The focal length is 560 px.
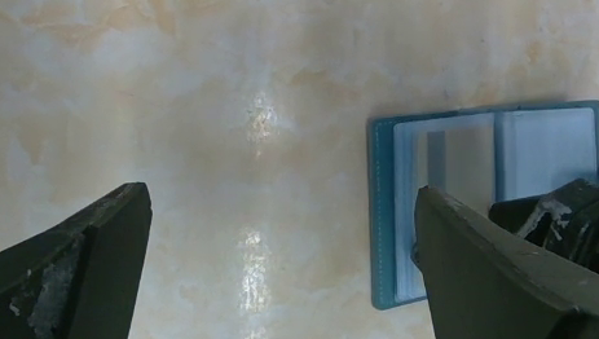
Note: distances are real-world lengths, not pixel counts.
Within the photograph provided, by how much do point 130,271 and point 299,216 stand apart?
0.504 ft

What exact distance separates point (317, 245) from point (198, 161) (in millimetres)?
77

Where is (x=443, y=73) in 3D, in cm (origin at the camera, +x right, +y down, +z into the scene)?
(8.0, -5.4, 31.1)

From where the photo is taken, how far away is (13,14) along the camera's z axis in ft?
0.699

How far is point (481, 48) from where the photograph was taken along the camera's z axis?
0.322 meters

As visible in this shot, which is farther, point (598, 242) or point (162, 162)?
point (162, 162)

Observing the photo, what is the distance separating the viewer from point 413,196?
0.304m

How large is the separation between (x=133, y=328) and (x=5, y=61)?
0.415 ft

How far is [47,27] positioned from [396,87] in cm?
17.4

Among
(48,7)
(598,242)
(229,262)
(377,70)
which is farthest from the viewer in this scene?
(377,70)

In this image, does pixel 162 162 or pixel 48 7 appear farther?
pixel 162 162

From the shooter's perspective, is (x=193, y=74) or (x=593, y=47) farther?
(x=593, y=47)

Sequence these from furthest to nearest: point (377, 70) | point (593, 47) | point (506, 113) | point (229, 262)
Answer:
point (593, 47) → point (506, 113) → point (377, 70) → point (229, 262)

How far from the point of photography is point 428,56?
0.305 metres

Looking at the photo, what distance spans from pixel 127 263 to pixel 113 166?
118mm

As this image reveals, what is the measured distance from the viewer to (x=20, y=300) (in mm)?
78

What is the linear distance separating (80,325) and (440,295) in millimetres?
75

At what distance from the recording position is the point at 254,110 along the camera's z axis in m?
0.264

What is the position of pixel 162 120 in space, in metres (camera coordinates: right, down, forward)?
(-0.061, -0.022, 0.245)

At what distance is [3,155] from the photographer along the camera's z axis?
8.61 inches

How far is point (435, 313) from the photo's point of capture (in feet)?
0.441

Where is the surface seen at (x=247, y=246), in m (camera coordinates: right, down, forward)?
(-0.025, 0.036, 0.271)

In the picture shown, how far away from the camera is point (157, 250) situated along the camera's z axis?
0.252 metres
